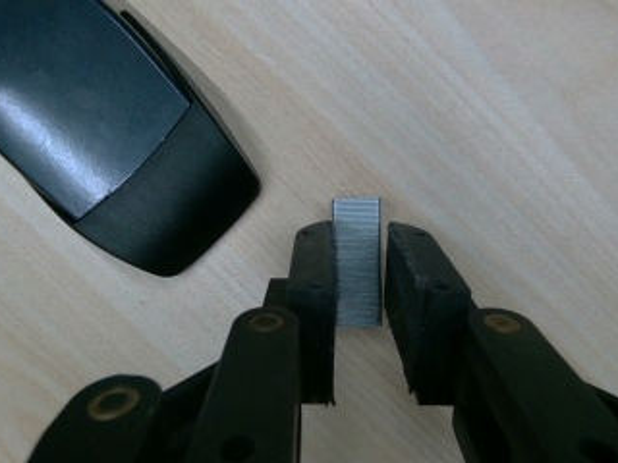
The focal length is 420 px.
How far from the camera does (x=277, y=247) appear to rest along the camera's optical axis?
12.2cm

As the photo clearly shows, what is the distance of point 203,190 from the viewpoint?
0.364 ft

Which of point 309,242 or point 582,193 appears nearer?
point 309,242

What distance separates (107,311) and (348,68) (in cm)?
10.0

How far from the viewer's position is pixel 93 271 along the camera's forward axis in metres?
0.13

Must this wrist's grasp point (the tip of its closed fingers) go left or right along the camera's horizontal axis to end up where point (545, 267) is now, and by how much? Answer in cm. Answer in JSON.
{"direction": "right", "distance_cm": 5.5}

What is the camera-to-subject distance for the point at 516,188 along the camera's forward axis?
0.12 m

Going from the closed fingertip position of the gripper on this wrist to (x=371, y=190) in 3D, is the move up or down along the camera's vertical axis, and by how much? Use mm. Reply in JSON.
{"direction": "up", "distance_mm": 18}

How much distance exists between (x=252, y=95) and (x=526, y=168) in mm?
81

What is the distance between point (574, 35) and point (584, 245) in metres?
0.06

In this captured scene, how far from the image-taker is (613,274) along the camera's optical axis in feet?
0.38

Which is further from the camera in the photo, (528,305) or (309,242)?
(528,305)

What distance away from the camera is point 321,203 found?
12.1 centimetres

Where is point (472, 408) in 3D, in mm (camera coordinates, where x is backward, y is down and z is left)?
(-68, 29, -27)

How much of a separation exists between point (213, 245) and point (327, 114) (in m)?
0.05

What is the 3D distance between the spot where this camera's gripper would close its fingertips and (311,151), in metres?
0.03

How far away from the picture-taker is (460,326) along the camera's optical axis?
0.07m

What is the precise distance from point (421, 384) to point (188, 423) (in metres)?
0.04

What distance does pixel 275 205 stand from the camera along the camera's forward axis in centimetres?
12.1

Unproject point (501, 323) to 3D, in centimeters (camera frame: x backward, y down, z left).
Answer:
(-7.0, 1.6, -3.3)

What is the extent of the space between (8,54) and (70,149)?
0.03 meters

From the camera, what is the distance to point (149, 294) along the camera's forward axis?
12.5cm

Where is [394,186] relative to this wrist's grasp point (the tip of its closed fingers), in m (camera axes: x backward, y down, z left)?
(-0.007, -0.019, -0.012)

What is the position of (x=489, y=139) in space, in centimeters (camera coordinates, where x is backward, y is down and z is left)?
(-11.7, -2.6, -5.1)
